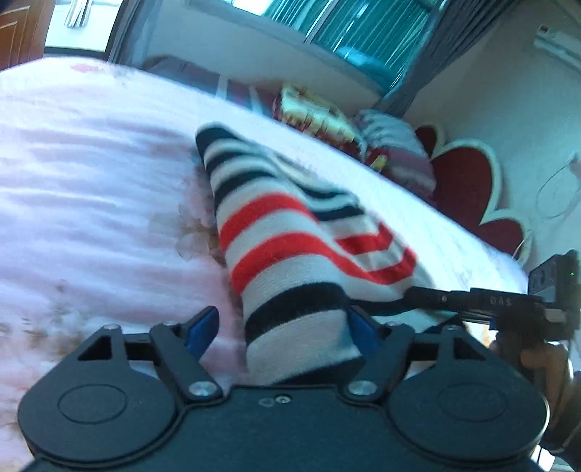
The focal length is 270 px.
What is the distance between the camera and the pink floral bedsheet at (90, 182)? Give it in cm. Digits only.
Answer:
17.3
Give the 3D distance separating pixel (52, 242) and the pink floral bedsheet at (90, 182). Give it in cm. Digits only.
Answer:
6.7
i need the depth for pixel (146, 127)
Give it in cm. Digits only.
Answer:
26.1
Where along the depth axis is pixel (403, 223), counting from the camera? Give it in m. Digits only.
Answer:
0.450
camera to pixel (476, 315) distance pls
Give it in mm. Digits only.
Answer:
198
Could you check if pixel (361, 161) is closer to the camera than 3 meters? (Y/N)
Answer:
Y.
